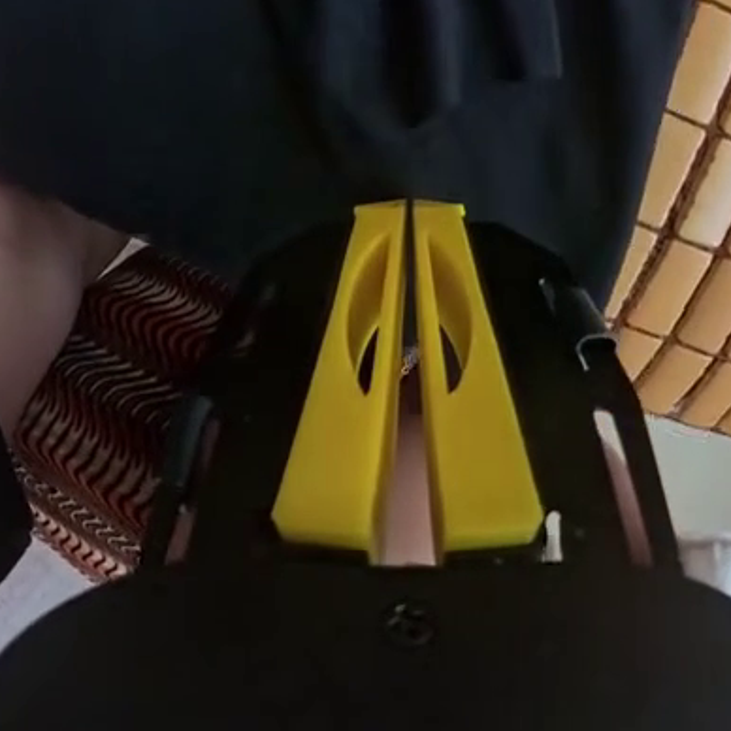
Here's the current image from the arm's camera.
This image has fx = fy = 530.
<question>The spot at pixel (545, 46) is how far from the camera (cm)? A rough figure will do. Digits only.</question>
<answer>13</answer>
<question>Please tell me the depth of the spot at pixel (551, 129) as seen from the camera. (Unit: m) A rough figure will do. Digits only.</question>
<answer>0.15</answer>
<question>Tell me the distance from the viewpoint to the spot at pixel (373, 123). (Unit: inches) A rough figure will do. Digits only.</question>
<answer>7</answer>
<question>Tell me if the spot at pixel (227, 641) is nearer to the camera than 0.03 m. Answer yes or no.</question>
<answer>no</answer>
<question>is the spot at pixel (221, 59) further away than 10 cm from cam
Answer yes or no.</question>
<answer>yes</answer>
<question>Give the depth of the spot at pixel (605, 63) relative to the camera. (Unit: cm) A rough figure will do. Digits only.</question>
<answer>13</answer>
